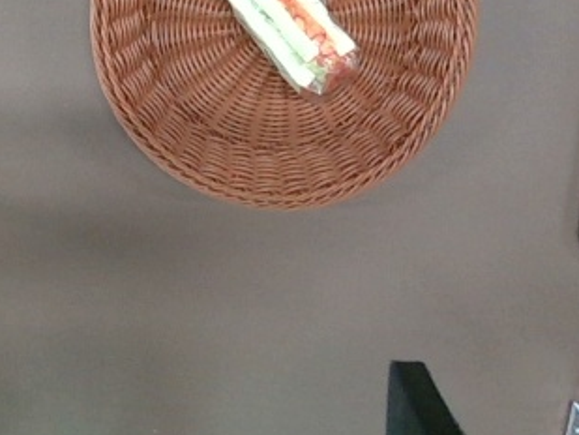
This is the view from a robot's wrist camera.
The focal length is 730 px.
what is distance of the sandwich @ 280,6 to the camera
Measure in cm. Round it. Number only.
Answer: 50
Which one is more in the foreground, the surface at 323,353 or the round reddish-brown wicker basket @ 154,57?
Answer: round reddish-brown wicker basket @ 154,57
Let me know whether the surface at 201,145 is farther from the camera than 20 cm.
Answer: Yes
